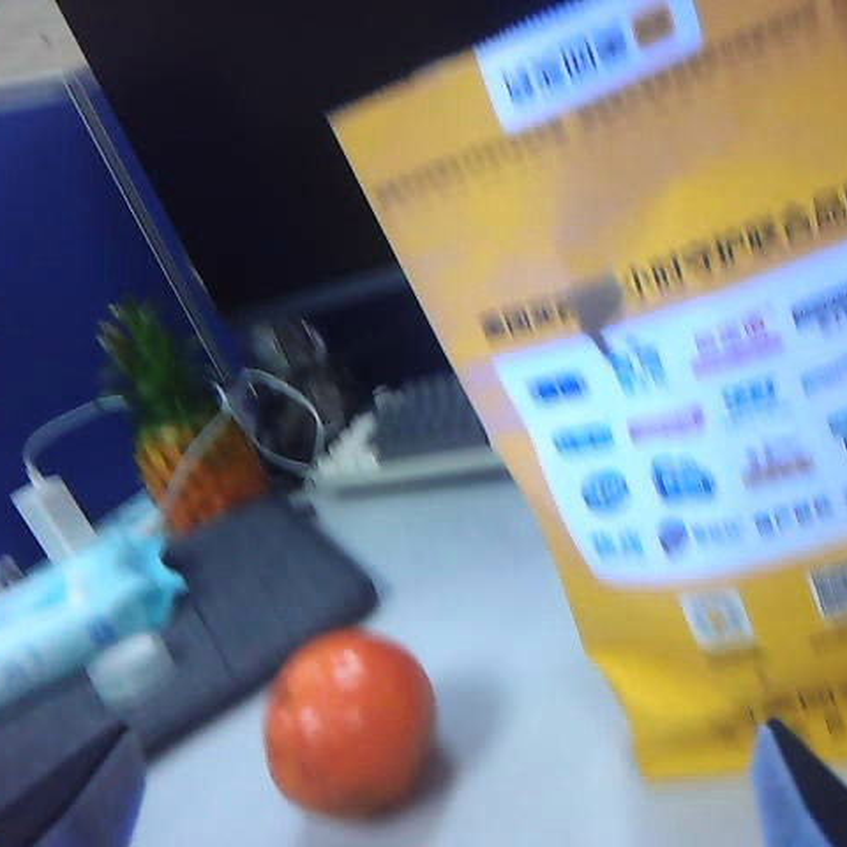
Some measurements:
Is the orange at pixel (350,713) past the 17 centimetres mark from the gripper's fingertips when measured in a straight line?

Yes.

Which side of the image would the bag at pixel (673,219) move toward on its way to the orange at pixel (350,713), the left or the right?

left

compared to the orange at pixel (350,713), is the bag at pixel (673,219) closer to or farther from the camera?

closer

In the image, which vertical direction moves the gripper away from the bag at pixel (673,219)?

down

